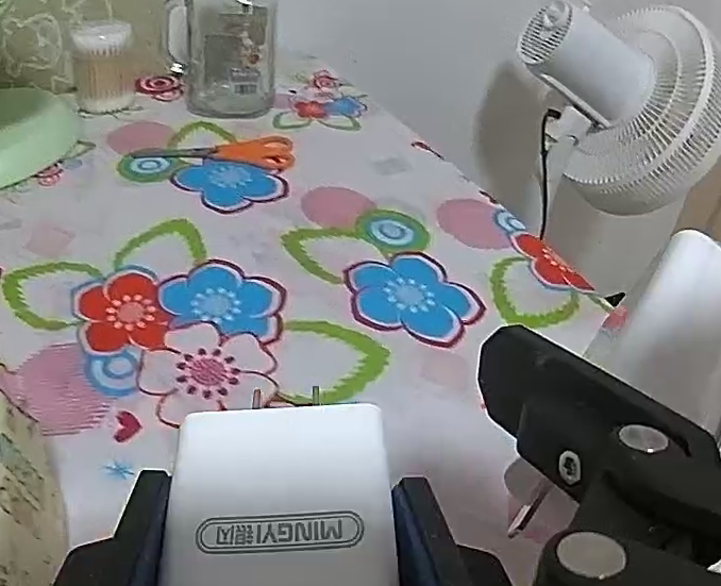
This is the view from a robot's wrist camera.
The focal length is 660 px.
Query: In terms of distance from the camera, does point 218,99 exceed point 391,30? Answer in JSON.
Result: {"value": false}
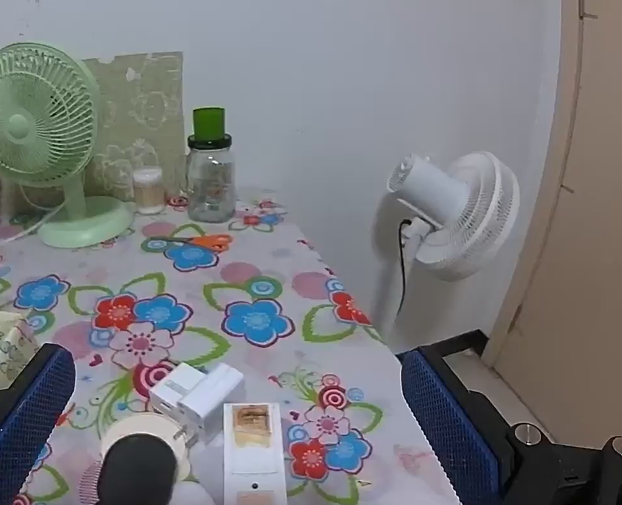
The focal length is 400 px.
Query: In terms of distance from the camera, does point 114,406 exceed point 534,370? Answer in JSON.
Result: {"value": false}
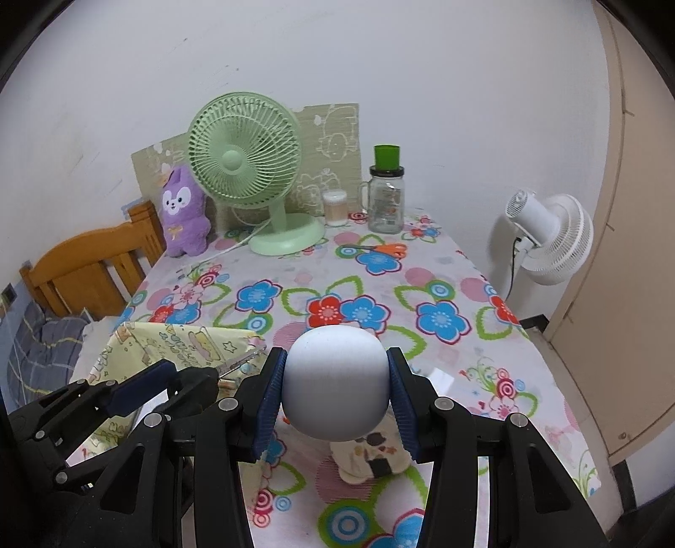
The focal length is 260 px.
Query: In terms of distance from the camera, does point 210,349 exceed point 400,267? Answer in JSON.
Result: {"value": false}
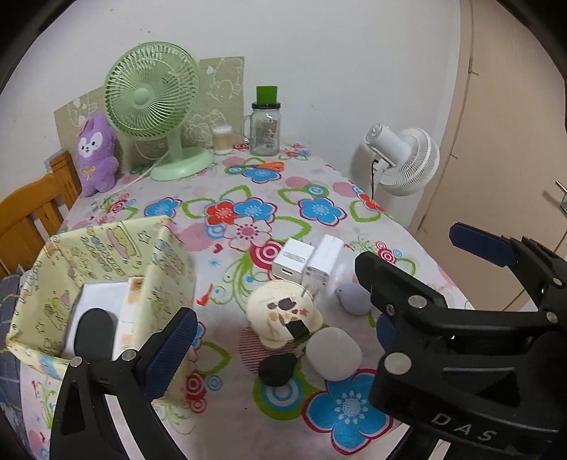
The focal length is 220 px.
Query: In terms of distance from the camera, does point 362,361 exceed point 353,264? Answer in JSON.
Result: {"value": false}
